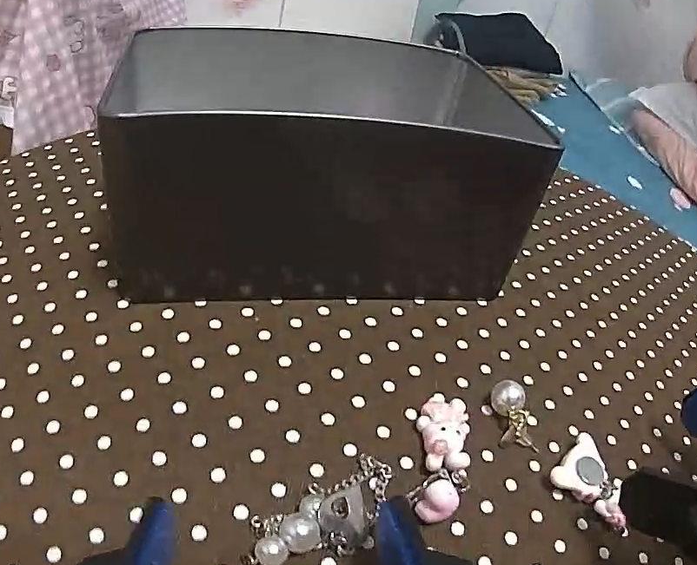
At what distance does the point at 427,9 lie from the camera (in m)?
1.42

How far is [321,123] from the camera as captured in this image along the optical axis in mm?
143

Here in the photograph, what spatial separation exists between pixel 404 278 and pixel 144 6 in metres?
1.05

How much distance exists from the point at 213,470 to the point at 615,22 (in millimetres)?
1916

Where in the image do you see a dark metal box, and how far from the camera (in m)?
(322,203), 0.162 m

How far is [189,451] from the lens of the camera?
0.441 ft

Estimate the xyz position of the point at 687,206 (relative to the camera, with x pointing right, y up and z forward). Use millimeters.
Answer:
(850, 226, 1154)

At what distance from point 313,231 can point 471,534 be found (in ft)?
0.33

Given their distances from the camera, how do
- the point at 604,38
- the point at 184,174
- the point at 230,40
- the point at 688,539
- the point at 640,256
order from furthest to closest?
the point at 604,38, the point at 640,256, the point at 230,40, the point at 184,174, the point at 688,539

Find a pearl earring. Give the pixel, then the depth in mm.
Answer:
(509, 403), 161 mm

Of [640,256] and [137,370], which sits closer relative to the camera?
[137,370]

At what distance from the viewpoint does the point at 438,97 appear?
24.3cm

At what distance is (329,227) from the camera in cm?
16.9

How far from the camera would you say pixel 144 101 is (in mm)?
212

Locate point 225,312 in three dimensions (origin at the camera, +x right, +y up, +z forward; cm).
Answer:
(-4.1, -1.0, 17.6)

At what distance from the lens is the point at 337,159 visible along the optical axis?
15.2 cm

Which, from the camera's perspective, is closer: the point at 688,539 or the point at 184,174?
the point at 688,539

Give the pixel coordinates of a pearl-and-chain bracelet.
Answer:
(322, 520)

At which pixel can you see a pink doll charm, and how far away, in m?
(444, 433), 0.148 m

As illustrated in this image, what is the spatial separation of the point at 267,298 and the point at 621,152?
1.37m

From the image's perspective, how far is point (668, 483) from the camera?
0.370ft
